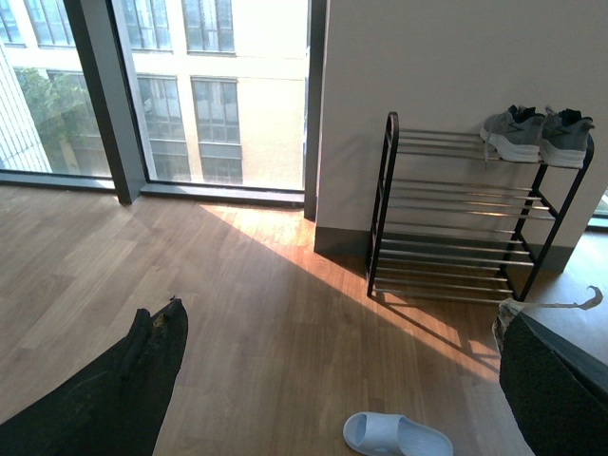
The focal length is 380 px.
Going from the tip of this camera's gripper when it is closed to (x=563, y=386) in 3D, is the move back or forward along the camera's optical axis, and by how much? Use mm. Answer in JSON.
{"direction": "back", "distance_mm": 25}

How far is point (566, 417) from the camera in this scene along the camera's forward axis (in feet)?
0.250

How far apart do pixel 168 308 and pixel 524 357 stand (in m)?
0.085

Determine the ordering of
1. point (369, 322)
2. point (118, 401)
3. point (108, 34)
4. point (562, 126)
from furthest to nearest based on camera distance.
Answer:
1. point (108, 34)
2. point (369, 322)
3. point (562, 126)
4. point (118, 401)

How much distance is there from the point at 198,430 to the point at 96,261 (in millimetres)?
780

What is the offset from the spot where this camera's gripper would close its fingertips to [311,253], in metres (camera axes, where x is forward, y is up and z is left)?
(1.244, -0.051, -0.018)

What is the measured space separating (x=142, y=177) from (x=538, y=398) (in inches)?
71.23

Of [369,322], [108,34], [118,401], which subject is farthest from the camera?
[108,34]

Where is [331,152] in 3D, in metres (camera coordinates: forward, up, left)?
(1.124, 0.237, -0.082)

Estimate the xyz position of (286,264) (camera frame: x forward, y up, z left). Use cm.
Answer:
(129.2, -10.8, 5.8)

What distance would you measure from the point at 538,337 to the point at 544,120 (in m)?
0.930

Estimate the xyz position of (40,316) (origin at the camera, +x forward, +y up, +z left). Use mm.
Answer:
(1098, -246, 770)

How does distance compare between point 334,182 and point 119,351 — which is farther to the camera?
point 334,182

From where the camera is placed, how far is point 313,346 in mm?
1007

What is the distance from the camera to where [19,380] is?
91.6cm

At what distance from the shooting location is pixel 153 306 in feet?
3.730

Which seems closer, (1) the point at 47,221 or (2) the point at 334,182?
(2) the point at 334,182

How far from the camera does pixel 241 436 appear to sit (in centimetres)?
81.3

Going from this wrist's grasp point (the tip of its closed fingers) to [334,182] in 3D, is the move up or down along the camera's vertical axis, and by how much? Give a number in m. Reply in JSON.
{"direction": "up", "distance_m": 0.175}

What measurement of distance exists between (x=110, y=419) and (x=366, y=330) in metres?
1.029

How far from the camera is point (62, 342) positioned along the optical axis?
101.6cm

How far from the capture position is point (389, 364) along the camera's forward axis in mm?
958

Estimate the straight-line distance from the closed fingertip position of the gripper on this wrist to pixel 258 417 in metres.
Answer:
0.853

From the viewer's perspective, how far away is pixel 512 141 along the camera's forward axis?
2.893 feet

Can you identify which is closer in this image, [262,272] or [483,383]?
[483,383]

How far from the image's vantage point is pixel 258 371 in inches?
37.19

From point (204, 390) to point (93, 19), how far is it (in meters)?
1.274
